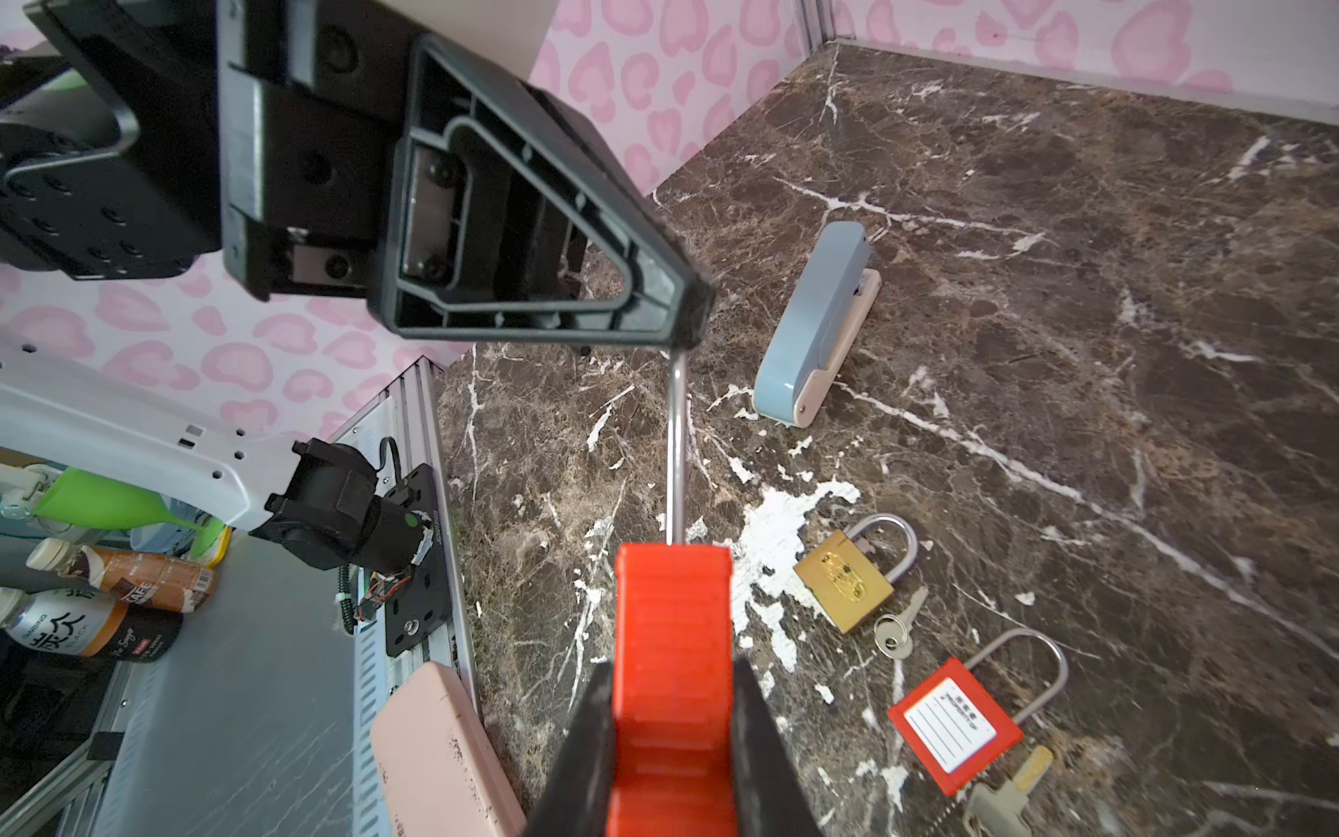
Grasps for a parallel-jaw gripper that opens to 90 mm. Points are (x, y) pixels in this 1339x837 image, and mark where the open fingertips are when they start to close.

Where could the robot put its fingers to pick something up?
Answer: [[899, 768], [1003, 683]]

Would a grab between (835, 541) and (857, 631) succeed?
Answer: No

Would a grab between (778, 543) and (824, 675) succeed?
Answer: No

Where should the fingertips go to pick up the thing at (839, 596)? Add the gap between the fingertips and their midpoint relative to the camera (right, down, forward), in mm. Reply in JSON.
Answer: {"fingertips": [[832, 521], [889, 654]], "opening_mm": 80, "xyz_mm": [119, 94, 291]}

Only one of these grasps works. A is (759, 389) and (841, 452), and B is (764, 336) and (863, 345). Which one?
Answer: B

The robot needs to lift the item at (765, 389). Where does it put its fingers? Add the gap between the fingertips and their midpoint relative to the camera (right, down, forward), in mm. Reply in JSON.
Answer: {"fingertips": [[773, 322], [866, 333]], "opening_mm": 76, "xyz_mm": [119, -68, 369]}

